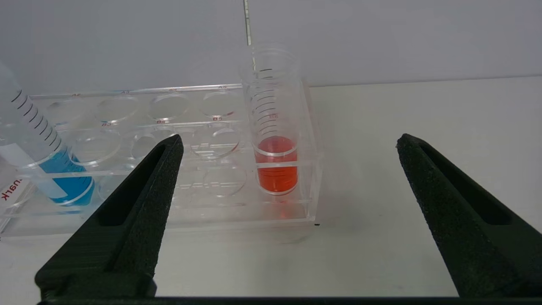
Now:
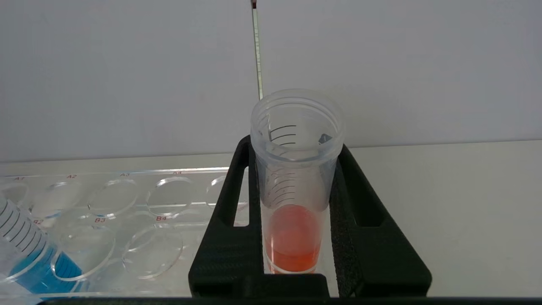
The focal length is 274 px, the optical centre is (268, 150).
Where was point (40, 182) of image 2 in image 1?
[46, 100]
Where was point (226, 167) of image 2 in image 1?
[216, 85]
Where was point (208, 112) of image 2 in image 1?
[200, 32]
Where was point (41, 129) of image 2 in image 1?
[42, 49]
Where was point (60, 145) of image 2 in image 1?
[61, 67]
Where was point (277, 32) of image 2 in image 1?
out of view
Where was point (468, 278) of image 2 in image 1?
hidden
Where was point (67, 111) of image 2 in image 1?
[67, 30]
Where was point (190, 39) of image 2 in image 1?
out of view
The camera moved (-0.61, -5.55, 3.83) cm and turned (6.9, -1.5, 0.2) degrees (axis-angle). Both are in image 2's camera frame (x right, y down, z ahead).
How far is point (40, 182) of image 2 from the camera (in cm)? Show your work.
Match in image 1: (46, 100)
Lens distortion: small
Corrected for the turn = (46, 100) rotated by (-6.9, 1.5, -0.2) degrees = (61, 135)
Disparity in y = 135 - 182 = -47 px
Pixels from centre = 135 - 150 = -15 px
Depth = (focal length · move down - pixels from centre · move ahead) / disparity = (274 · (-5.55) - (-15) · 3.83) / (-47) = (-1520.7 - (-57.45)) / (-47) = -1463.25 / (-47) = 31.1 cm
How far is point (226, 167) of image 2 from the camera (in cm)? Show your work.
Match in image 1: (216, 85)
Lens distortion: small
Corrected for the turn = (216, 85) rotated by (-6.9, 1.5, -0.2) degrees = (224, 119)
Disparity in y = 119 - 167 = -48 px
Pixels from centre = 119 - 150 = -31 px
Depth = (focal length · move down - pixels from centre · move ahead) / disparity = (274 · (-5.55) - (-31) · 3.83) / (-48) = (-1520.7 - (-118.73)) / (-48) = -1401.97 / (-48) = 29.2 cm
